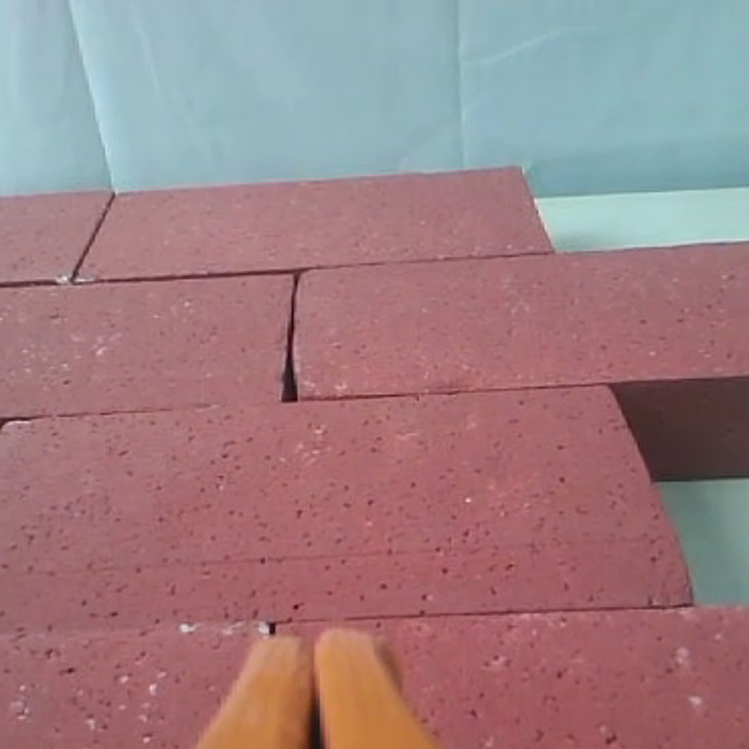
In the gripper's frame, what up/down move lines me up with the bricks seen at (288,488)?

Down: 0.064 metres

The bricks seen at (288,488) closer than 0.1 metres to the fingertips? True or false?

False

